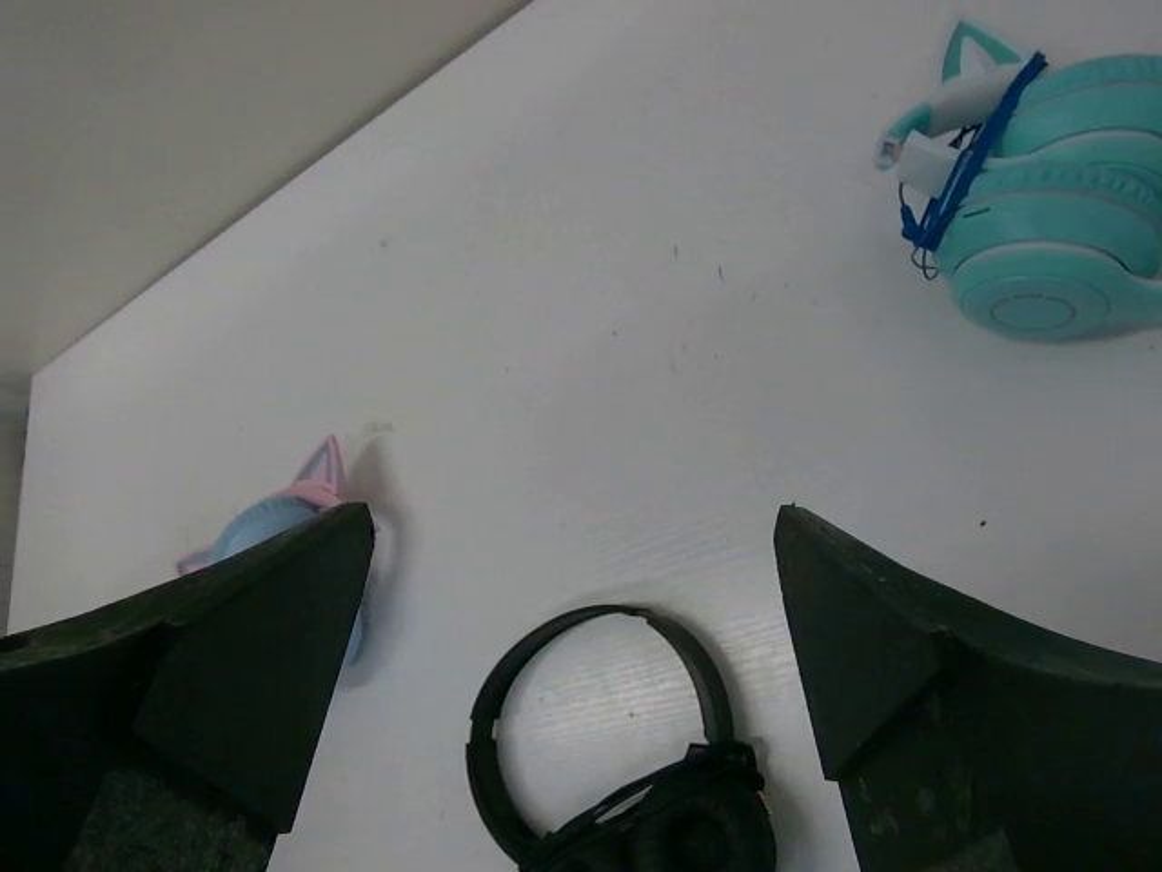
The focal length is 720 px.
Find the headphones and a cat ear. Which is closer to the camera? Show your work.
Headphones: pixel (699, 816), depth ≈ 33.3 cm
Cat ear: pixel (320, 471), depth ≈ 54.2 cm
Comparison: 33.3 < 54.2
Closer: headphones
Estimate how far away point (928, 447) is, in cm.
35.8
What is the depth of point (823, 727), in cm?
11.9
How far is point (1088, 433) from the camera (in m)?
0.326
